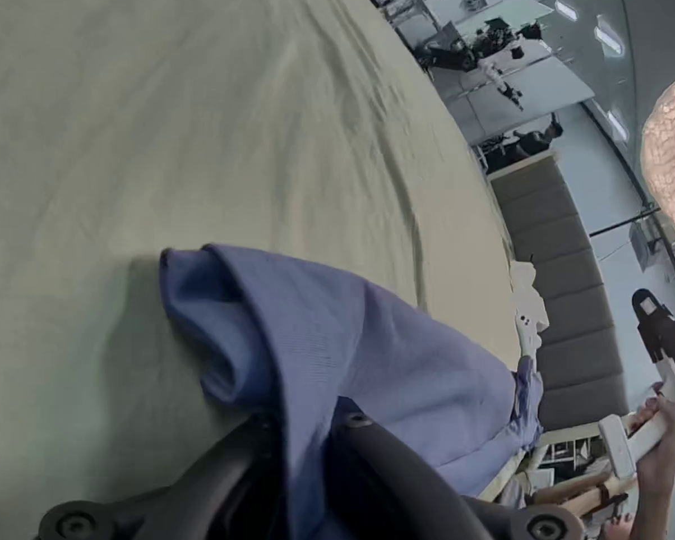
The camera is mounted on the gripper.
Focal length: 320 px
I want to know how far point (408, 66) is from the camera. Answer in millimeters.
720mm.

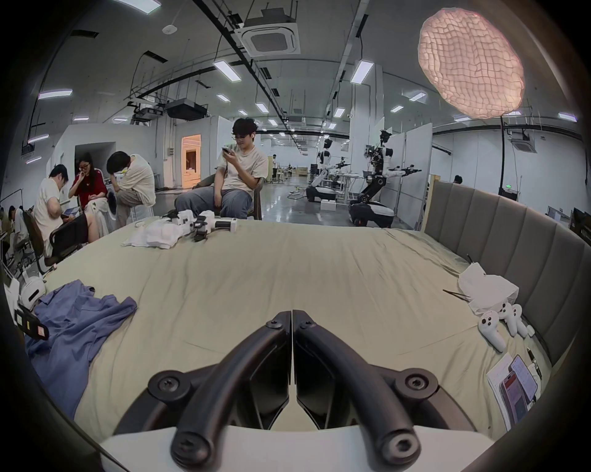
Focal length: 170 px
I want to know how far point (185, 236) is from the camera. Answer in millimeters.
716mm.

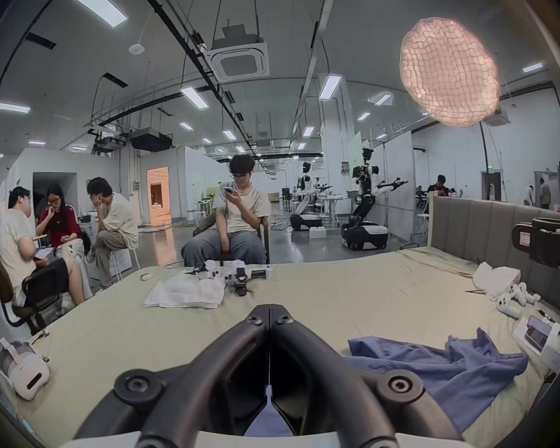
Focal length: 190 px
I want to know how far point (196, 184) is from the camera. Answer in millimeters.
6867mm.

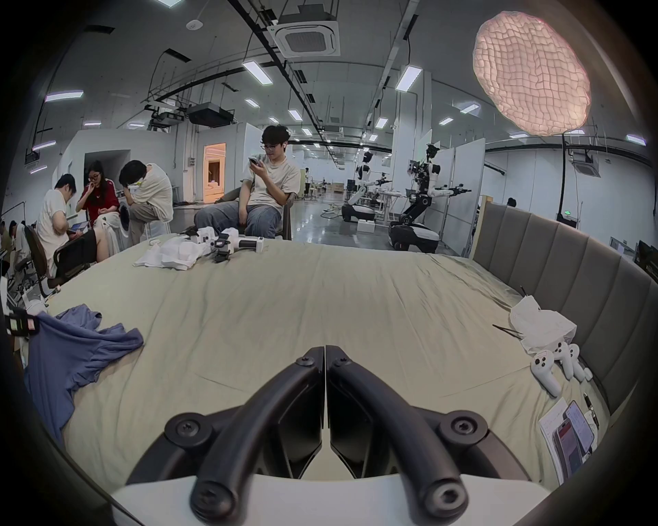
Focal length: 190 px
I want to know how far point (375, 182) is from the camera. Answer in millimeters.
3688mm.

